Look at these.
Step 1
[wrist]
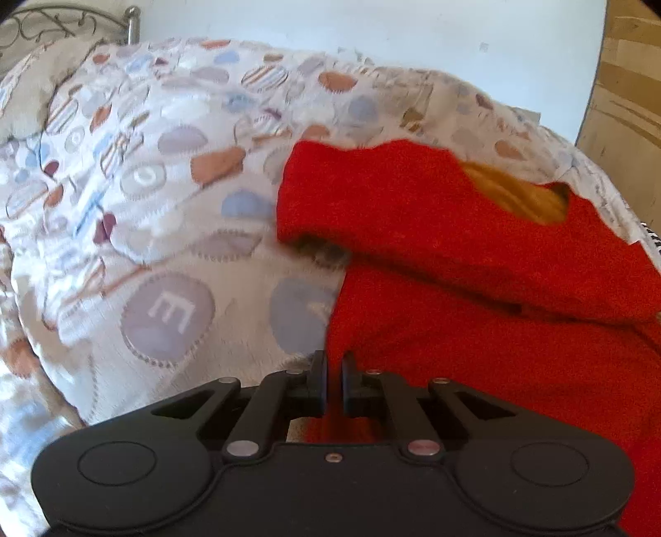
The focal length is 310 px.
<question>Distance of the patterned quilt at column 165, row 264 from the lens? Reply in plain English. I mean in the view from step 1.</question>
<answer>The distance from the camera to the patterned quilt at column 165, row 264 is 18.9cm.</answer>
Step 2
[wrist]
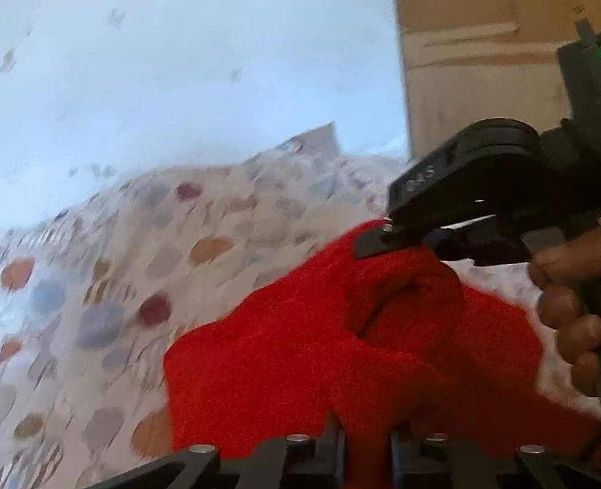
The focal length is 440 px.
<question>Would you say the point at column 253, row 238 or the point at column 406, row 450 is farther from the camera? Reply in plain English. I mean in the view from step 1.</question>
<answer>Of the two, the point at column 253, row 238 and the point at column 406, row 450, the farther is the point at column 253, row 238.</answer>
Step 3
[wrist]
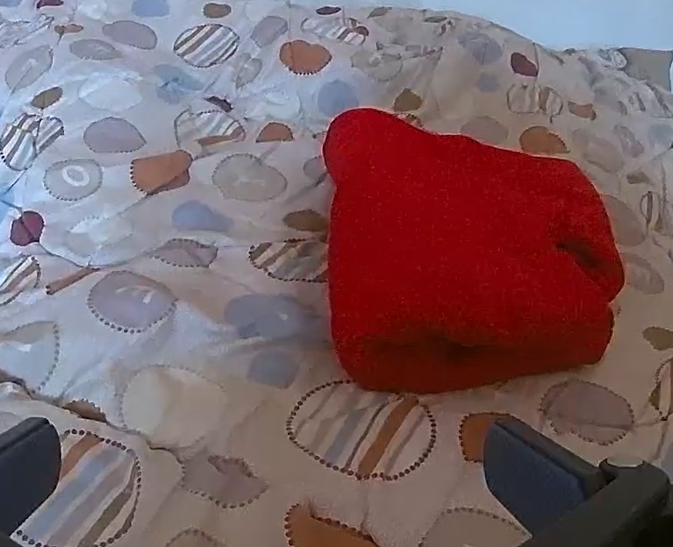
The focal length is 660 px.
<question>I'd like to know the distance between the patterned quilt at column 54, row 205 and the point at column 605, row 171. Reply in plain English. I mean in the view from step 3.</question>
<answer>As the crow flies, the patterned quilt at column 54, row 205 to the point at column 605, row 171 is 60.2cm.</answer>
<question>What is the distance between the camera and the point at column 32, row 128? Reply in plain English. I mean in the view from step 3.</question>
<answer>The point at column 32, row 128 has a depth from the camera of 60.2cm.</answer>
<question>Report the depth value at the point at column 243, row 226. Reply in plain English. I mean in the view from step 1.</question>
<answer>Looking through the camera, the point at column 243, row 226 is about 23.9cm away.</answer>
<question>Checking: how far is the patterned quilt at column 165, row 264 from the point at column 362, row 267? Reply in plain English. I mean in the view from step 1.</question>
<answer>The distance of the patterned quilt at column 165, row 264 from the point at column 362, row 267 is about 13.7cm.</answer>
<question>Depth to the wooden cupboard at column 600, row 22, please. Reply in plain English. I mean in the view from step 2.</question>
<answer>The wooden cupboard at column 600, row 22 sits 71.2cm from the camera.</answer>
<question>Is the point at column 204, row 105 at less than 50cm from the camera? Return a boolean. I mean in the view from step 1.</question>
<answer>true</answer>
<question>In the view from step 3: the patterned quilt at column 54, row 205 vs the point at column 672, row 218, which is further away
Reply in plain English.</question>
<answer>From the camera's viewpoint, the farther of the patterned quilt at column 54, row 205 and the point at column 672, row 218 is the point at column 672, row 218.</answer>
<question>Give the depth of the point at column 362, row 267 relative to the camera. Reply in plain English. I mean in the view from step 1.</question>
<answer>Measured from the camera, the point at column 362, row 267 is 21.3cm away.</answer>
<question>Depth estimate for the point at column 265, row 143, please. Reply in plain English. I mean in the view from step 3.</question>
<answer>The camera depth at the point at column 265, row 143 is 65.7cm.</answer>
